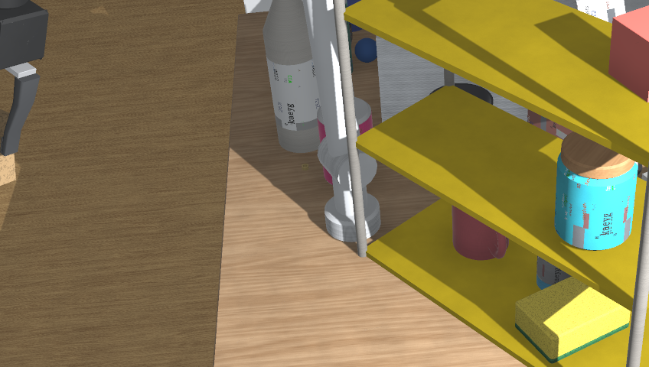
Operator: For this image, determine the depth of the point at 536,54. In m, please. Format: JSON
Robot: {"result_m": 1.07}
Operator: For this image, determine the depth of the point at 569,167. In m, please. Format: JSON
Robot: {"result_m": 1.04}
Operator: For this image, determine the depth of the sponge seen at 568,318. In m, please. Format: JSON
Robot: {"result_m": 1.20}
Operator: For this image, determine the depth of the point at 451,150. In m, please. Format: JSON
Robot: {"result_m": 1.25}
